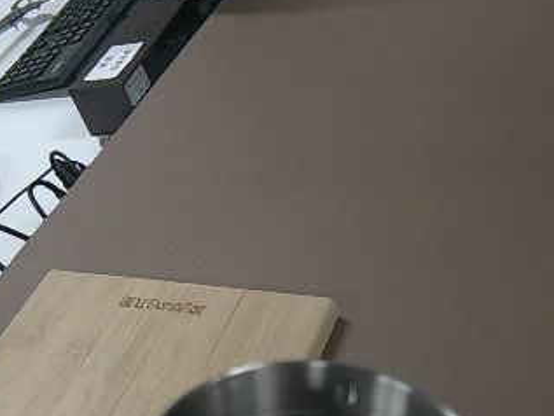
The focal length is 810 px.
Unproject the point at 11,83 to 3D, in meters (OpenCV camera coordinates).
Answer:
(-0.383, -0.180, 1.168)

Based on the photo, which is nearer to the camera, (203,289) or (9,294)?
(203,289)

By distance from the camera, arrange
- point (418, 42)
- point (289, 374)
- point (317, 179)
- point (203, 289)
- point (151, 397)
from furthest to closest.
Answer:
point (418, 42) → point (317, 179) → point (203, 289) → point (151, 397) → point (289, 374)

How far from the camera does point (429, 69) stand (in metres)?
0.721

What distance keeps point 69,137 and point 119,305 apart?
515 mm

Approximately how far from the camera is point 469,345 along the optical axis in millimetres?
477

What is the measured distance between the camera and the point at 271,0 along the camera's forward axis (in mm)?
922

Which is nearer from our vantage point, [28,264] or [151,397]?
[151,397]

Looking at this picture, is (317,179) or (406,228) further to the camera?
(317,179)

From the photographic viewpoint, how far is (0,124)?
3.664 feet

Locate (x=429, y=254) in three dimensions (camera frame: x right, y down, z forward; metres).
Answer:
(0.101, 0.031, 0.544)

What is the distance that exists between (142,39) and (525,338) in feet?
2.341

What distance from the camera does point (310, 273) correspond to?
1.844ft

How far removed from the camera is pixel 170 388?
1.611 ft

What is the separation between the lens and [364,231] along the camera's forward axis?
0.580 metres

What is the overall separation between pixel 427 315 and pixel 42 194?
549 mm

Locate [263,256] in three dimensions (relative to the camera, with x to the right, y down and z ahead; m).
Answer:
(-0.010, 0.035, 0.589)

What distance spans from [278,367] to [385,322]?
263 millimetres

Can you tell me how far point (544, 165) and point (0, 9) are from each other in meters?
1.183

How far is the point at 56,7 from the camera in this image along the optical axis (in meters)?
1.401

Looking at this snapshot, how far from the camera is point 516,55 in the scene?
2.291 ft

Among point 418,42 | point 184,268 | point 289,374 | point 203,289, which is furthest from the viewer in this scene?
point 418,42

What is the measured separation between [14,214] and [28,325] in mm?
366
